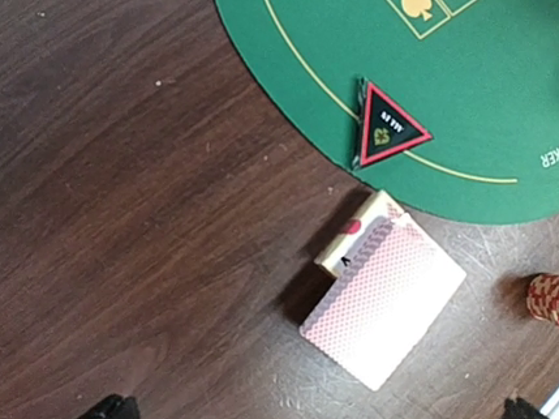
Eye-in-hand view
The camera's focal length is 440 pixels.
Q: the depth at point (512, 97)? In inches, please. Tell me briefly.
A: The camera is 13.2 inches from point (512, 97).
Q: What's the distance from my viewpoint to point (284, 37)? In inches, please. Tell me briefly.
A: Point (284, 37) sits about 11.8 inches away.
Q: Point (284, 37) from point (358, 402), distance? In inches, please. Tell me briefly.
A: Straight line: 10.7 inches.
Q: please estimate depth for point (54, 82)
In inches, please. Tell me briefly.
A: Approximately 10.7 inches.
